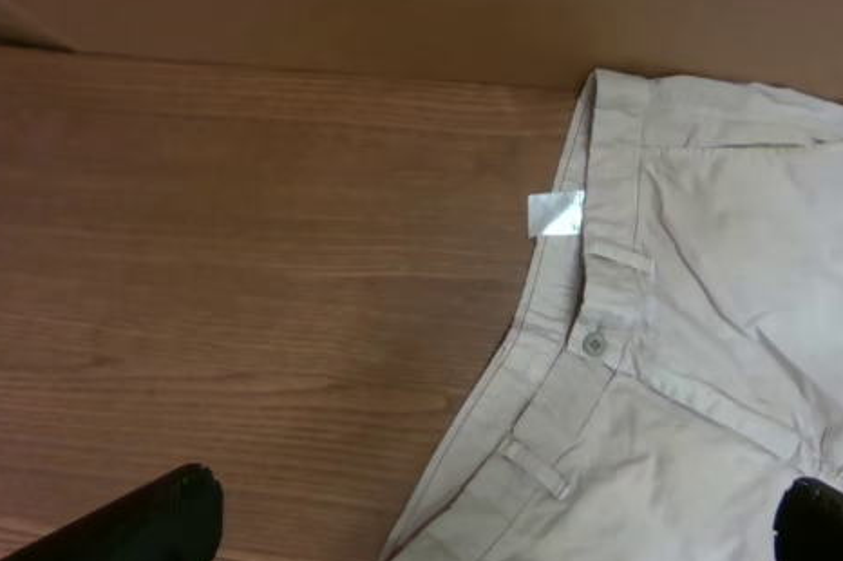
Would lifting the button at (596, 342) straight up in the picture leave it on the right side of the image? Answer: Yes
A hand reaching in from which edge of the photo is more likely to knock the beige shorts at (800, 315), right or left? Answer: Right
If the button at (596, 342) had to be moved to sit on the centre marker, should it go right or left? Answer: Left
